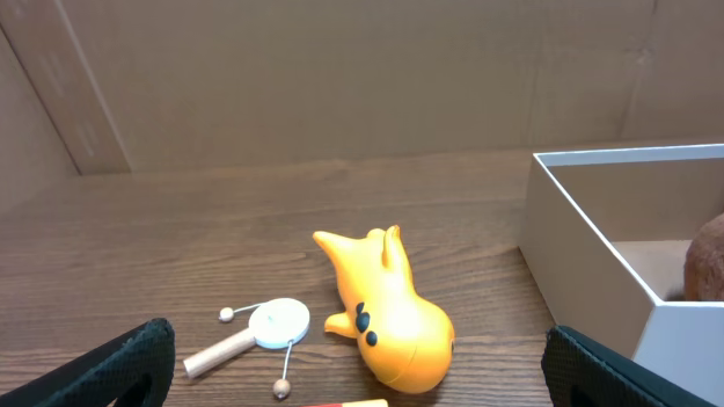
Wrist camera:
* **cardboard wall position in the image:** 339,77
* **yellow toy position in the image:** 390,314
